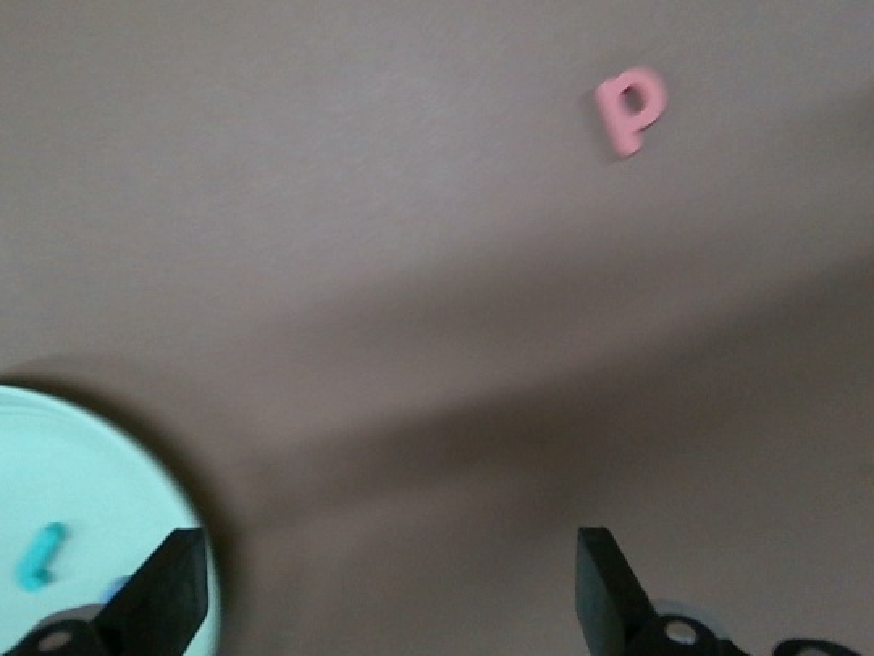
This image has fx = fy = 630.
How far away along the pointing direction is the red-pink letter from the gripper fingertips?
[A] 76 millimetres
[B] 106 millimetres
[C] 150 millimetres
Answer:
B
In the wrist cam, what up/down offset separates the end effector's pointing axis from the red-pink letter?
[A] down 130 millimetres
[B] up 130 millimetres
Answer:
B
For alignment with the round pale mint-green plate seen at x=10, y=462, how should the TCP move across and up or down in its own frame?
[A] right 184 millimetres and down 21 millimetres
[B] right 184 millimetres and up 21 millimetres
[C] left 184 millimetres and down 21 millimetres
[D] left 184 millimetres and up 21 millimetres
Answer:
C
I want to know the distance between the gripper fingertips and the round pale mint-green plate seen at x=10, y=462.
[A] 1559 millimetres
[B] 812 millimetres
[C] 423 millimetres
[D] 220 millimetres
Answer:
D
